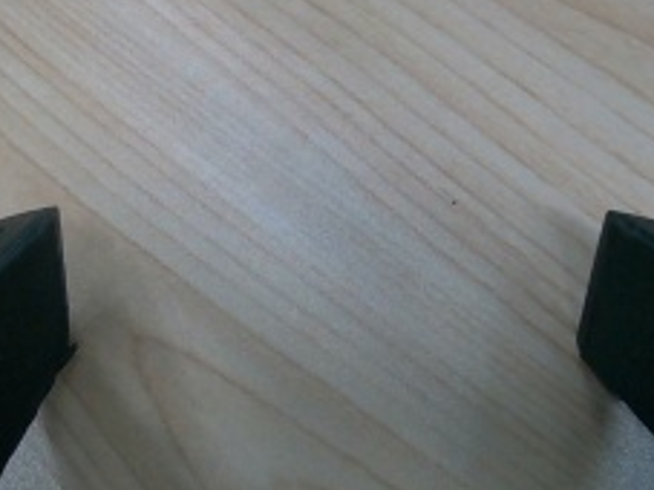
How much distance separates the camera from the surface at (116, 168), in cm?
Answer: 11.1 cm
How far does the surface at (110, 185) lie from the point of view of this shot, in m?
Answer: 0.109 m
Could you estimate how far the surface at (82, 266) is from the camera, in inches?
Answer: 4.0 in
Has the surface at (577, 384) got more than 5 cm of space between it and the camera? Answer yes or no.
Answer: yes
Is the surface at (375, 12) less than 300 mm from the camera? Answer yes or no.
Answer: yes
